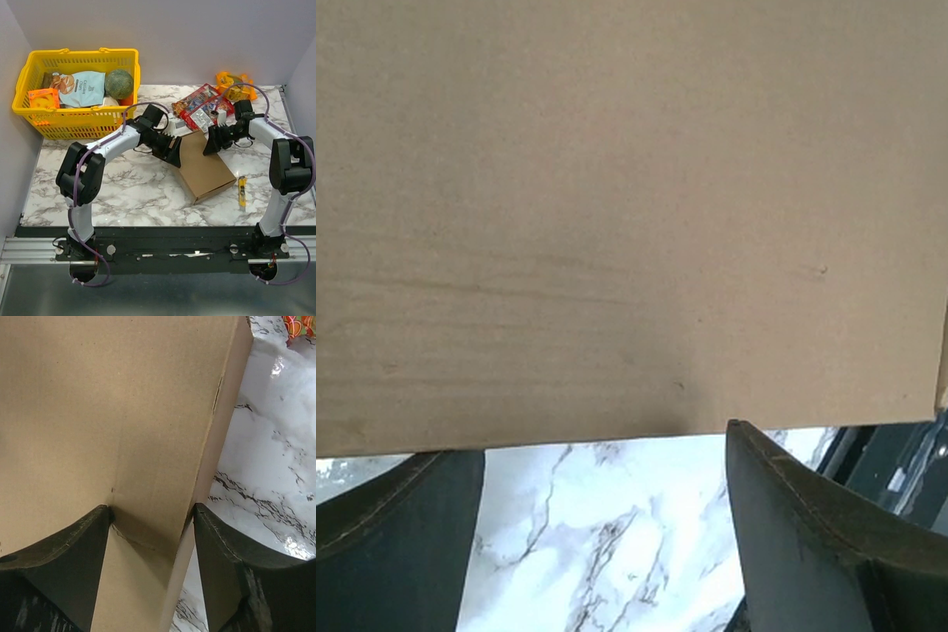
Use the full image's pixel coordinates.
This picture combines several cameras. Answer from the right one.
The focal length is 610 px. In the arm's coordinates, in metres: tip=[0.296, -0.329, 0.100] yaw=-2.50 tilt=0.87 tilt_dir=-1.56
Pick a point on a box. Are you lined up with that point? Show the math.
Box: pixel (549, 194)
Where the gripper would land if lowered straight down: (605, 433)
Error right in the picture ≈ -0.013 m
Error up in the picture ≈ 0.056 m
Picture right, in the arm's axes = (cos(yaw), sin(yaw)) = (cos(-2.50), sin(-2.50)) = (-0.801, -0.598)
Picture up, in the arm's axes = (-sin(yaw), cos(yaw)) = (0.598, -0.801)
Move = error right × picture right + error up × picture up = -0.013 × (-0.801, -0.598) + 0.056 × (0.598, -0.801) = (0.044, -0.037) m
Goal = tip + move = (0.296, -0.329) + (0.044, -0.037) = (0.340, -0.366) m
Distance to move = √(0.044² + (-0.037)²) = 0.057 m
Lined up (within 0.02 m)? 0.057 ≥ 0.02, so no
